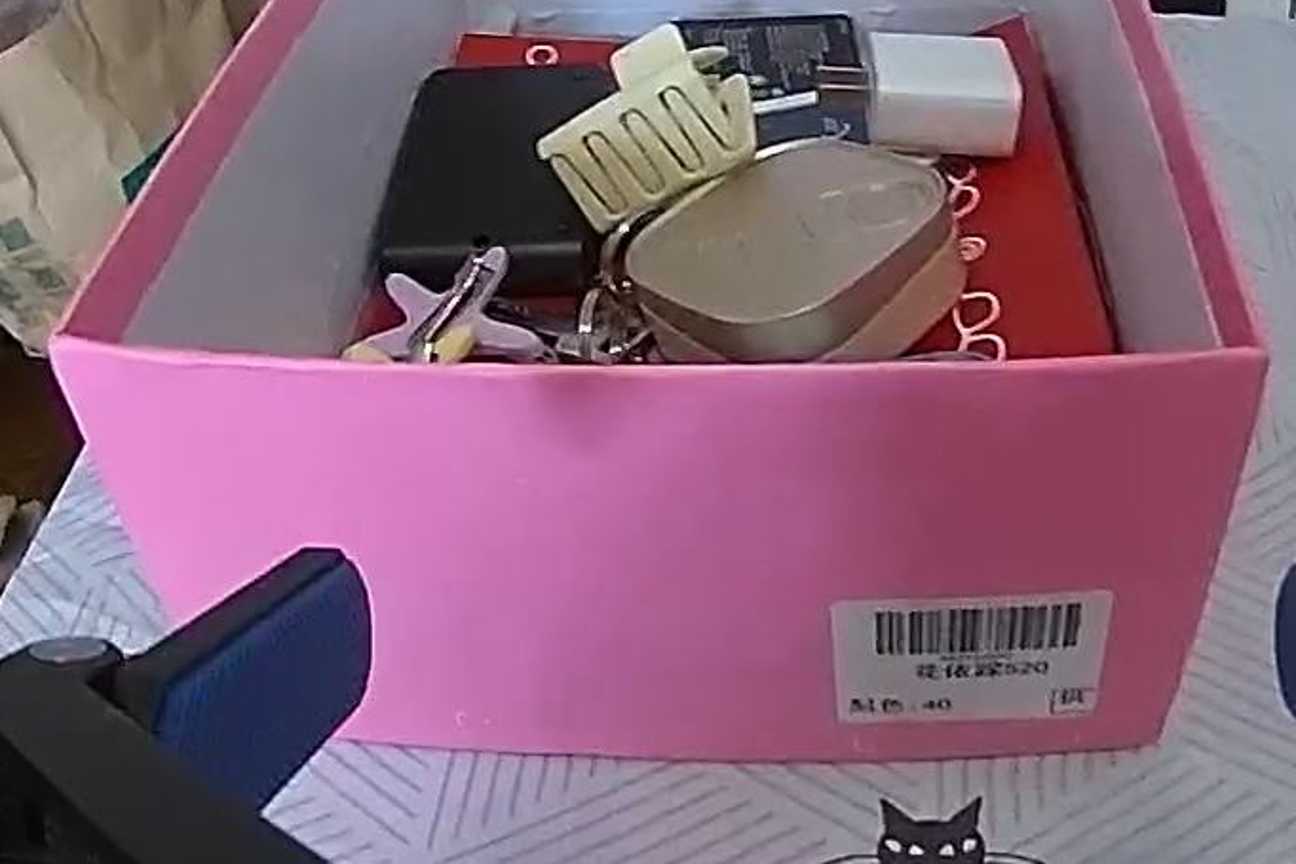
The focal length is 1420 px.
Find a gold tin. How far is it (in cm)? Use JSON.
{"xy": [797, 264], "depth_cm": 33.9}
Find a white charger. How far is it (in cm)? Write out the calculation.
Position in the image: (943, 92)
Opposite edges: (872, 93), (1024, 99)
Size in pixels = √((1024 − 872)² + (99 − 93)²) = 152 px
Actual size ≈ 4.3 cm
Distance = focal length × actual size ÷ size in pixels = 1420 × 4.3 ÷ 152 = 40.2 cm
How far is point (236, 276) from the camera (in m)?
0.300
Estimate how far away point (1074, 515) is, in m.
0.231
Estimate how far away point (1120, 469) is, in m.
0.225
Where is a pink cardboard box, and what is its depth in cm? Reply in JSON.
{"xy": [656, 540], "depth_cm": 23.5}
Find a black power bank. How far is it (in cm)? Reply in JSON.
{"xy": [472, 183], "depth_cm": 40.5}
